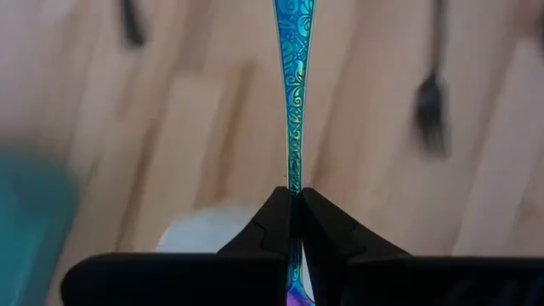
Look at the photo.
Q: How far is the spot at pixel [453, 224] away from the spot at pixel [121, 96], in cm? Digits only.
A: 31.2
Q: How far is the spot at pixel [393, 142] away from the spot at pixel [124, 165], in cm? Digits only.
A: 23.3
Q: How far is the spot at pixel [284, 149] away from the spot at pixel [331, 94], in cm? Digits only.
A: 6.1
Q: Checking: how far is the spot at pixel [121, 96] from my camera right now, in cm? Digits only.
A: 23.1
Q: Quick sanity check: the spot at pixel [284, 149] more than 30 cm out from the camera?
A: No
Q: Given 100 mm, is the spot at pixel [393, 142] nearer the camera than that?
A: No
